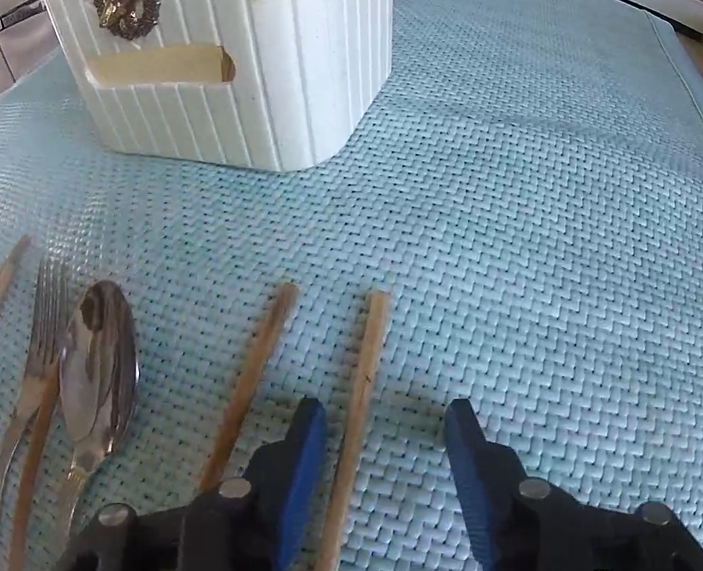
far object point (125,133) vs point (173,287): point (125,133)
direct distance point (77,327)–point (173,287) (centimetres): 4.5
sensor-to-point (331,474) distance (centimetres): 11.7
distance from camera to point (342,236) (centimetres): 16.5
direct distance point (697,179)–point (300,57) (centimetres): 22.7
